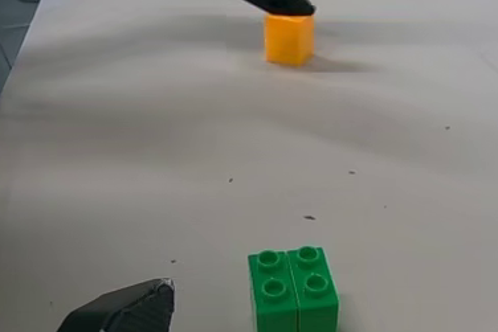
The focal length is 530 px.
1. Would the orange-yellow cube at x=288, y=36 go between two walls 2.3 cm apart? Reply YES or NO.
NO
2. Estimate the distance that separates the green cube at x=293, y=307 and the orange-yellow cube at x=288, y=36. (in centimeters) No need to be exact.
roughly 29 cm
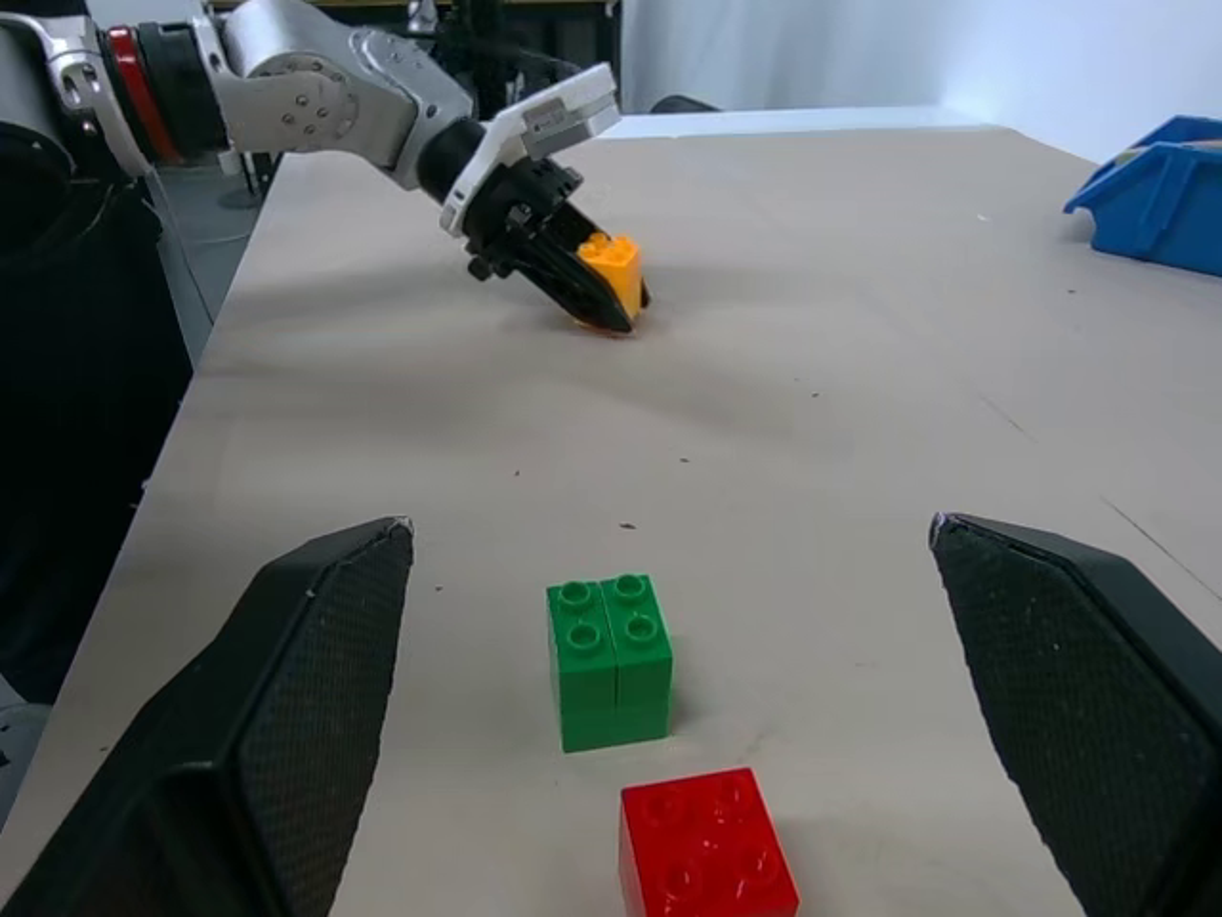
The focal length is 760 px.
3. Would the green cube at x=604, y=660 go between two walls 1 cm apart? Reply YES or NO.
NO
